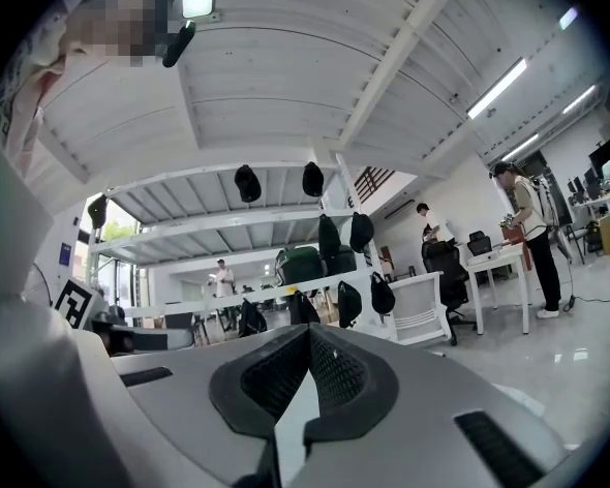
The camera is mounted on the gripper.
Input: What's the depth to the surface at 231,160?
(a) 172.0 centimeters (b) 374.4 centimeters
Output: a
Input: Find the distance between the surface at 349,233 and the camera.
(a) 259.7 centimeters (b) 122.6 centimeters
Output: b
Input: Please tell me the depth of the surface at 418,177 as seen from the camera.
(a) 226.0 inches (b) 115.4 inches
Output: b
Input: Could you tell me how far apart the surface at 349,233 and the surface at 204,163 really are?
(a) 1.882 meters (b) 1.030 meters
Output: a
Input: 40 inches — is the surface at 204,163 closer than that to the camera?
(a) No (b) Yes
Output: a
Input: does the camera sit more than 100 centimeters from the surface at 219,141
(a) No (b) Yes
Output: b
